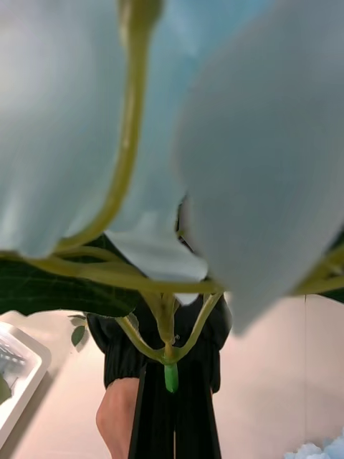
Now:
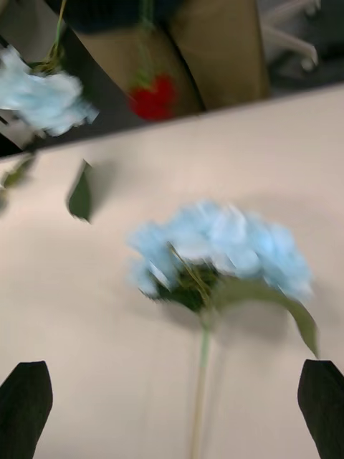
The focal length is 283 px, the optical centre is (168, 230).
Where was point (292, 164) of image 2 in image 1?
out of view
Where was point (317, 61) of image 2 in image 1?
out of view
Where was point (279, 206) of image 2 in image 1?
out of view
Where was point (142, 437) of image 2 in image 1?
out of view
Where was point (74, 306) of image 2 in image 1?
out of view
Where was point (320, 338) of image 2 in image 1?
out of view
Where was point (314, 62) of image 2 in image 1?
out of view
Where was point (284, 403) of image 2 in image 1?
out of view
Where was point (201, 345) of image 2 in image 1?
out of view
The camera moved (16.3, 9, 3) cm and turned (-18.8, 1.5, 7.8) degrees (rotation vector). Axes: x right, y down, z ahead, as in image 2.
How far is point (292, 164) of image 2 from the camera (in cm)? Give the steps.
In image 1: out of view, so can't triangulate
Depth by eye ≈ 33.8 cm
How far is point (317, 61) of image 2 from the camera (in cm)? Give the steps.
In image 1: out of view, so can't triangulate
Depth by eye ≈ 120.5 cm
